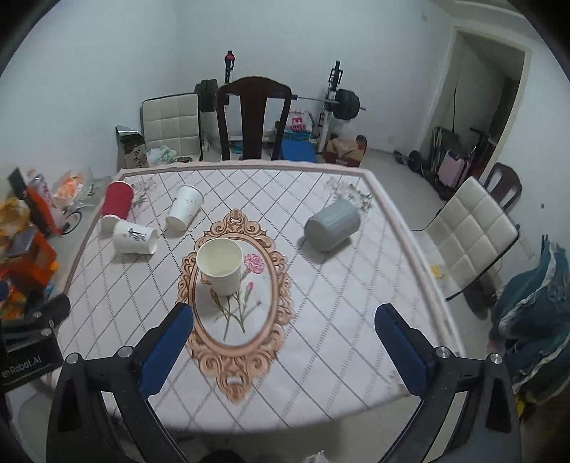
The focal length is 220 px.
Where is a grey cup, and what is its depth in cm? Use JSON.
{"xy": [331, 225], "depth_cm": 41.4}
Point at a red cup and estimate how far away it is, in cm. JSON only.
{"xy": [119, 195], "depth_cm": 42.2}
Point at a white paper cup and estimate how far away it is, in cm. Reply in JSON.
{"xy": [133, 238], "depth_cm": 36.2}
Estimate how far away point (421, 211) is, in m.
1.855
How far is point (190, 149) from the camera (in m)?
1.221
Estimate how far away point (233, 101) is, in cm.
184.9
